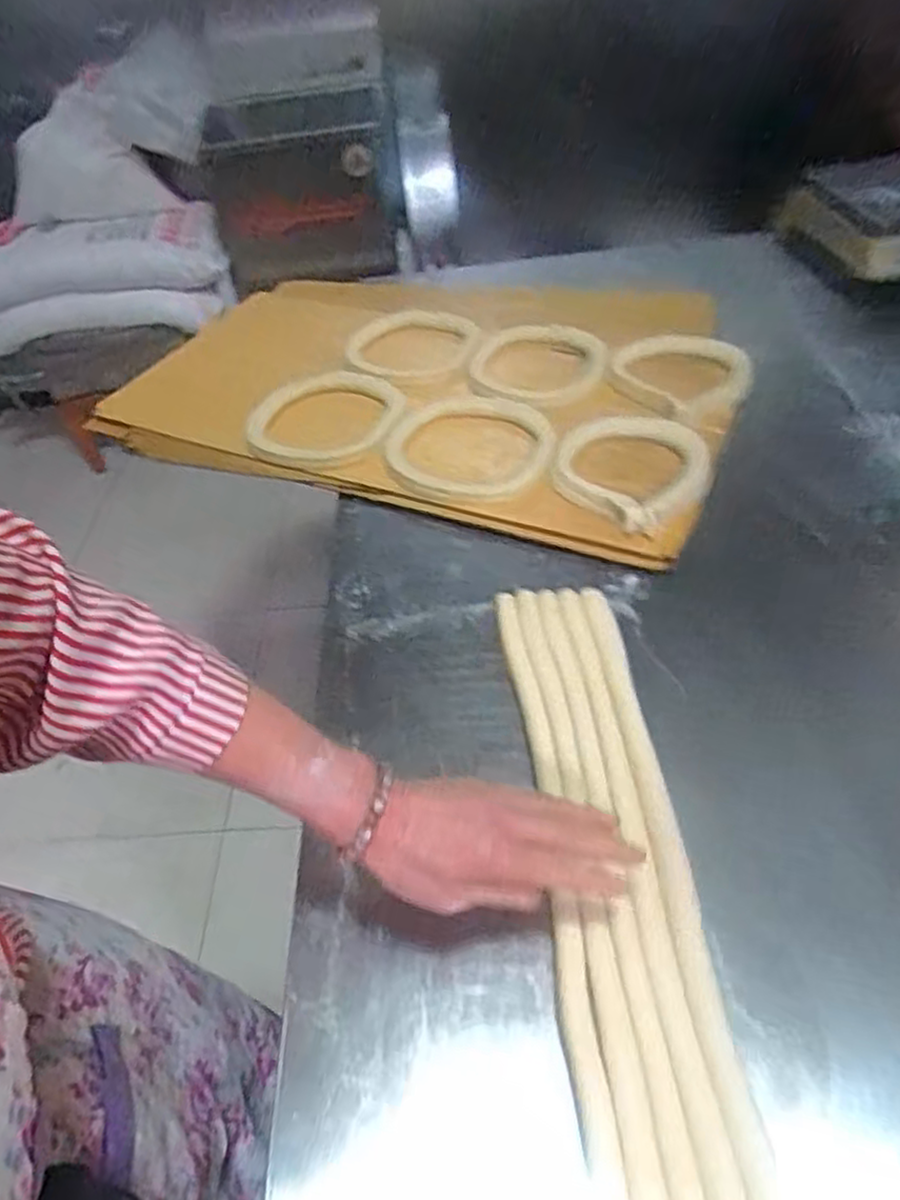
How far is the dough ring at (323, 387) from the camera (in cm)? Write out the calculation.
Opposite edges: (246, 443), (406, 397)
True size ≈ 21.3 cm
Size in pixels = sqrt((406 - 246)^2 + (443 - 397)^2) = 166 px
Focal length ≈ 720 px
Distance from the camera = focal length * true size / size in pixels = 720 * 21.3 / 166 = 92.4 cm
